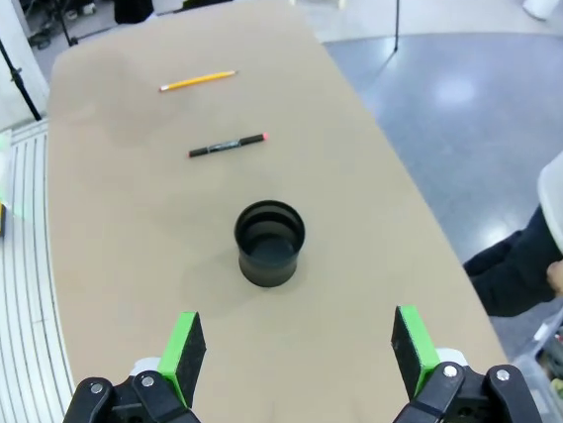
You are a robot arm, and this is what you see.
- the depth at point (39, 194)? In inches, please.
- around 26.7 in
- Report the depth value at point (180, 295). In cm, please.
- around 47.2 cm
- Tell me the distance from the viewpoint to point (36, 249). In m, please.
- around 0.621 m
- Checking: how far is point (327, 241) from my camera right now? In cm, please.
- around 52.3 cm
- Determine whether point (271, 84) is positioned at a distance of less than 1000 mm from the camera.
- yes
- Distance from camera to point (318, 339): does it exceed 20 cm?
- yes
